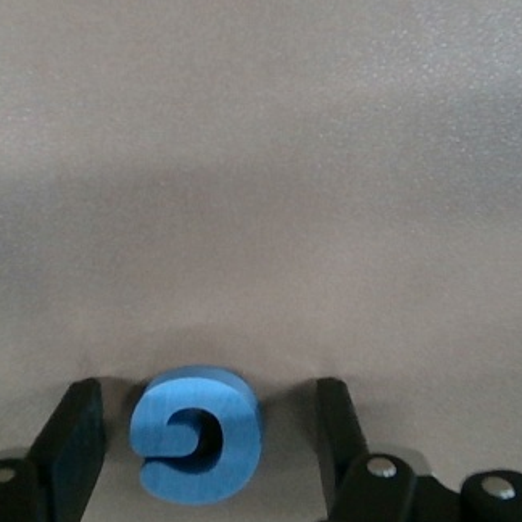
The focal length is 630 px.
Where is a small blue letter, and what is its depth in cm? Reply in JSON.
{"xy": [195, 429], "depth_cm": 14.8}
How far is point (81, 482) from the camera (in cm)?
13.7
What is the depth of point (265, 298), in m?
0.153
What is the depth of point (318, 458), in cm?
14.9
